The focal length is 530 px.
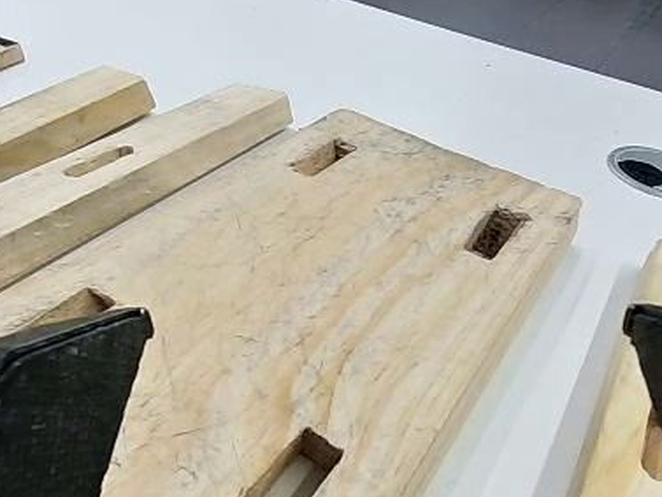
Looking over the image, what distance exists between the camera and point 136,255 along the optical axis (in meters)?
0.20

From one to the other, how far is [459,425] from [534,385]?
0.04 metres

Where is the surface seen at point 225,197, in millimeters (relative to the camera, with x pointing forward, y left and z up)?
(224, 42, 20)

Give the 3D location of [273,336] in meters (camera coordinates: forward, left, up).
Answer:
(0.168, 0.018, -0.028)

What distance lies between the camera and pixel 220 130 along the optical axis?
274mm

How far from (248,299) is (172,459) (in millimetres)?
58

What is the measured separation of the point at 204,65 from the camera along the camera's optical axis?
0.39m

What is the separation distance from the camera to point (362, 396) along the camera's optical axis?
0.15 metres

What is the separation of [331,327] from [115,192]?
11.9 centimetres

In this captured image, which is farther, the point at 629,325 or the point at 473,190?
the point at 473,190

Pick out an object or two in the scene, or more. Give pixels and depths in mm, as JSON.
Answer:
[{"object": "seat board", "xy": [364, 259], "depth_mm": 198}]

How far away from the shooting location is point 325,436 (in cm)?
14.0

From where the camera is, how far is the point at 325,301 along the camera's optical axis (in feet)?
0.59

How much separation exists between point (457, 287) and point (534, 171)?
0.15m

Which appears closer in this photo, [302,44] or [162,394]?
[162,394]

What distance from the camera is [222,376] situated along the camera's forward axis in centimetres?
15.5

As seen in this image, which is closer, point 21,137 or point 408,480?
point 408,480

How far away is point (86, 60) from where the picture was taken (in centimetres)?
38.1
